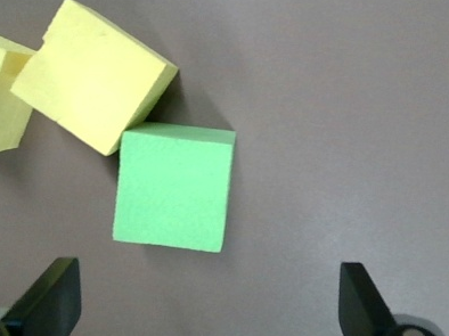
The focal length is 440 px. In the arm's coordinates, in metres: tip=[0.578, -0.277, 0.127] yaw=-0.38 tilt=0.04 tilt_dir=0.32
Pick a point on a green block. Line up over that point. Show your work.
Green block: at (174, 166)
Going straight down, the gripper lands at: (215, 223)
Error right in the picture ~ -0.020 m
Error up in the picture ~ 0.032 m
Picture right, in the arm's axes = (cos(yaw), sin(yaw)) = (cos(-0.38), sin(-0.38)) = (0.929, -0.371)
Picture up, in the arm's axes = (-sin(yaw), cos(yaw)) = (0.371, 0.929)
Move = error right * picture right + error up * picture up = -0.020 * (0.929, -0.371) + 0.032 * (0.371, 0.929) = (-0.007, 0.037) m
Target = tip + move = (0.578, -0.277) + (-0.007, 0.037) = (0.571, -0.240) m
Length of the move = sqrt((-0.007)**2 + 0.037**2) = 0.038 m
Lined up to begin with (within 0.02 m)? 0.038 >= 0.02, so no
